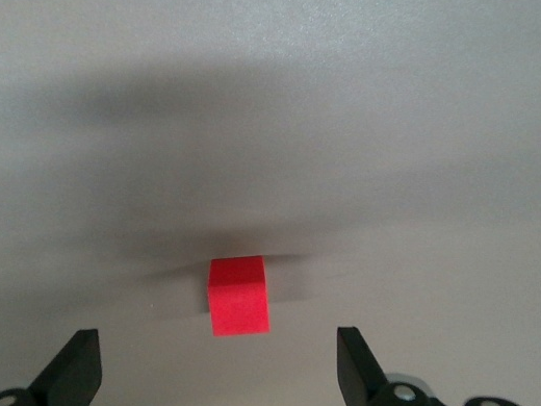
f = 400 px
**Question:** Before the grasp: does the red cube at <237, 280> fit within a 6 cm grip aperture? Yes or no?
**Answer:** Yes

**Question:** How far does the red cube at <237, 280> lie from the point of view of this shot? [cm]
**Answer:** 24.4

